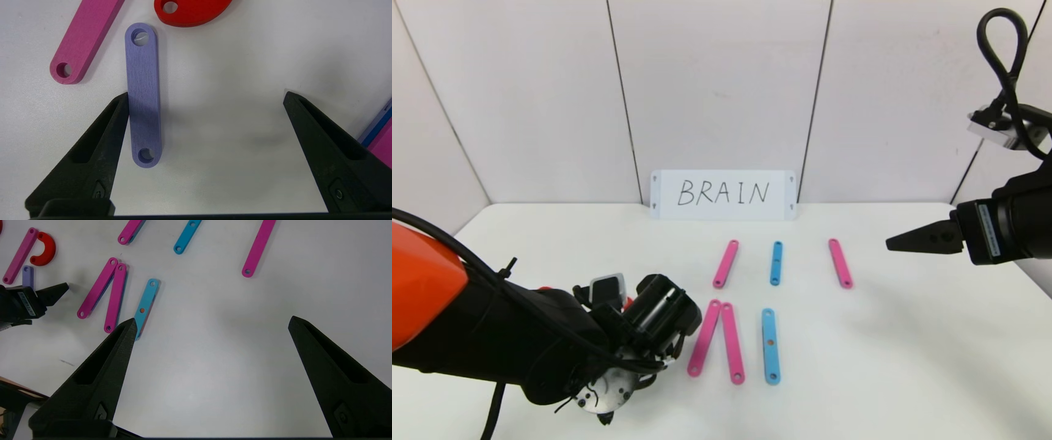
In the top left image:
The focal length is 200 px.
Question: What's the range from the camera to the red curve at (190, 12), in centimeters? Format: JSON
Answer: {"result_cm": 11.5}

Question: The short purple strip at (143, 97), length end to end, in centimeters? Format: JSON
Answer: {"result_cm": 8.8}

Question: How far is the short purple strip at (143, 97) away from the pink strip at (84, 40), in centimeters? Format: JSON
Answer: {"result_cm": 4.8}

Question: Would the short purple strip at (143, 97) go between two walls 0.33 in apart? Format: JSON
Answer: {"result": false}

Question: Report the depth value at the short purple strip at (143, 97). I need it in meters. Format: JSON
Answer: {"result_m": 0.120}

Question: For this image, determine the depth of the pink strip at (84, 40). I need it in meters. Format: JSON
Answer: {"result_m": 0.115}

